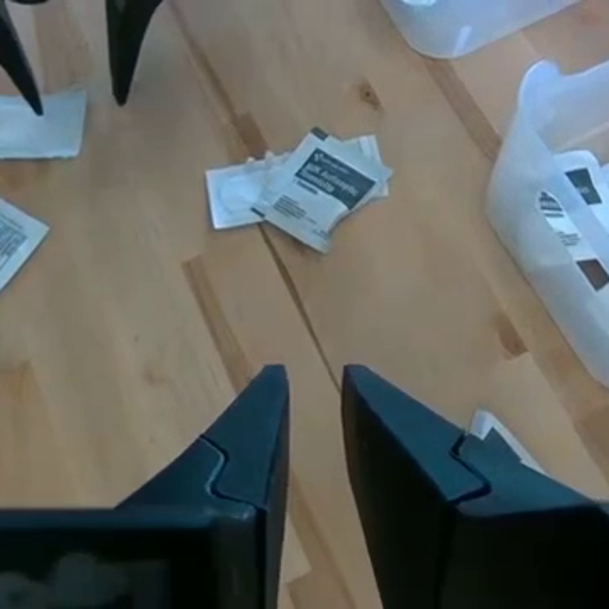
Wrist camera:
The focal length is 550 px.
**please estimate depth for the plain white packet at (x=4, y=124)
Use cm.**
30.9

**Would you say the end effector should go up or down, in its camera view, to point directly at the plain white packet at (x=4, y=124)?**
up

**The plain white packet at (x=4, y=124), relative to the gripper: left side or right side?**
left

